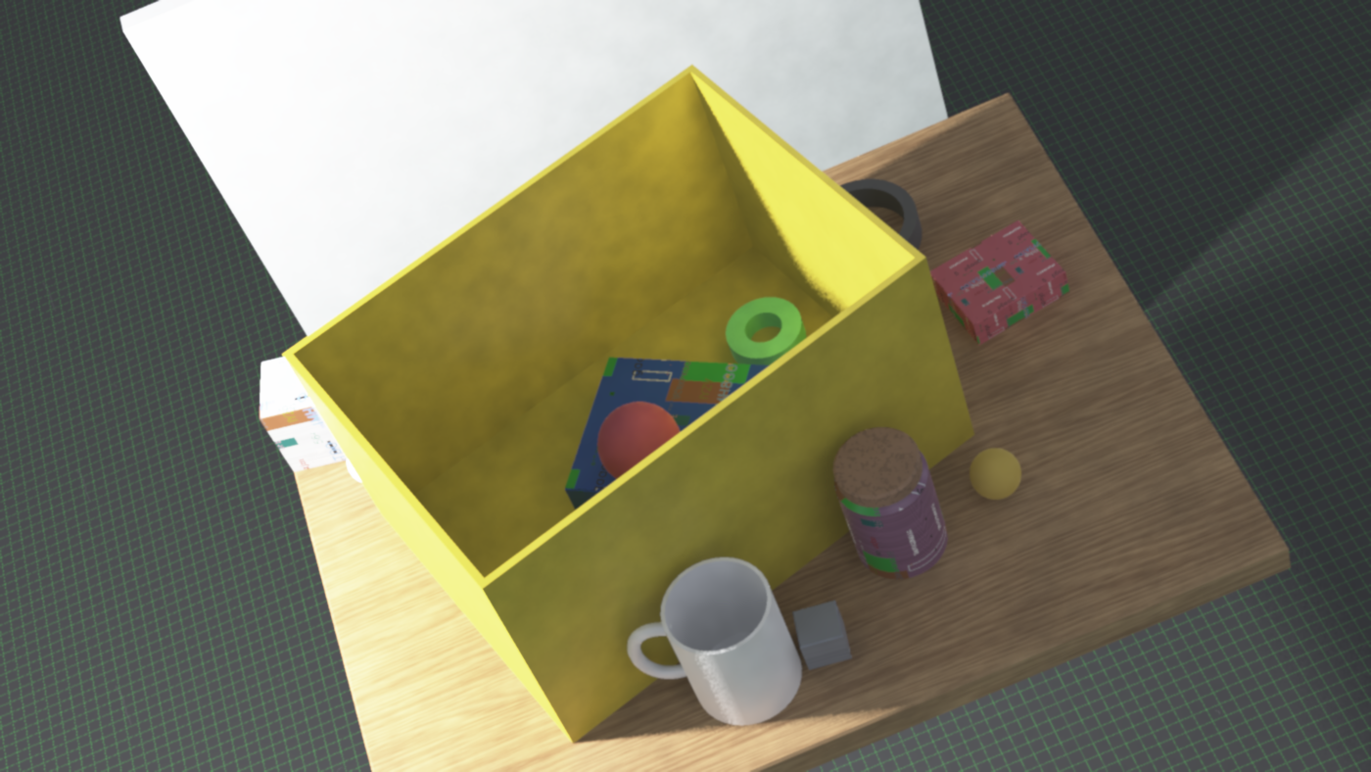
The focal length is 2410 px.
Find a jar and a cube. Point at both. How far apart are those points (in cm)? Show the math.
Jar: pixel (889, 503), depth ≈ 176.7 cm
Cube: pixel (822, 635), depth ≈ 179.5 cm
Offset across the image ≈ 11.1 cm
Depth offset = 179.5 - 176.7 = 2.8 cm
Distance = √(offset across the image² + depth offset²) = √(11.1² + 2.8²) = 11.4 cm
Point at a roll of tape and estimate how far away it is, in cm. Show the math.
Pixel: (760, 319)
Edges: (728, 345), (800, 317)
Apparent size = √((800 - 728)² + (345 - 317)²) = 77 px
Real size ≈ 6.4 cm
Depth = focal length · real size / apparent size = 2410 · 6.4 / 77 = 200.3 cm
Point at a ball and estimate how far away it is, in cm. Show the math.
Pixel: (633, 435)
Edges: (599, 457), (662, 409)
Apparent size = √((662 - 599)² + (457 - 409)²) = 79 px
Real size ≈ 6.2 cm
Depth = focal length · real size / apparent size = 2410 · 6.2 / 79 = 189.1 cm
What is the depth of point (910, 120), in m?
2.597
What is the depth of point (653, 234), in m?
2.008
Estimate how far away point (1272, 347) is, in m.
3.016
